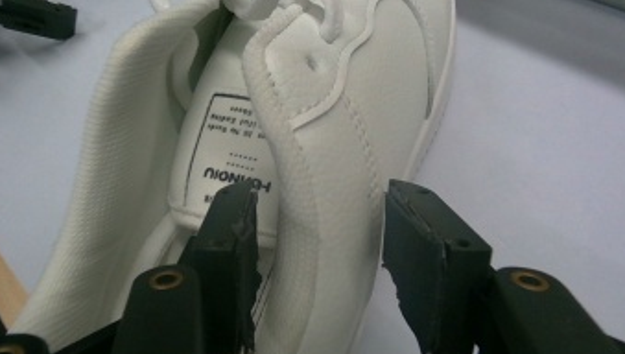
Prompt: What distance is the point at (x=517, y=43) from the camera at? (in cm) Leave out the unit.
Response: 20.5

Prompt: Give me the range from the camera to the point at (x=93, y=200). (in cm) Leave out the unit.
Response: 10.6

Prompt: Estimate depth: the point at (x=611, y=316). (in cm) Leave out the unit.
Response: 15.2

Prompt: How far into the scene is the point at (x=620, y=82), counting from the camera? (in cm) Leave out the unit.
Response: 18.9

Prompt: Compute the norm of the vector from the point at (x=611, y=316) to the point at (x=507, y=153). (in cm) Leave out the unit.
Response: 7.3

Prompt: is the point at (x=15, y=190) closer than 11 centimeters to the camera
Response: no

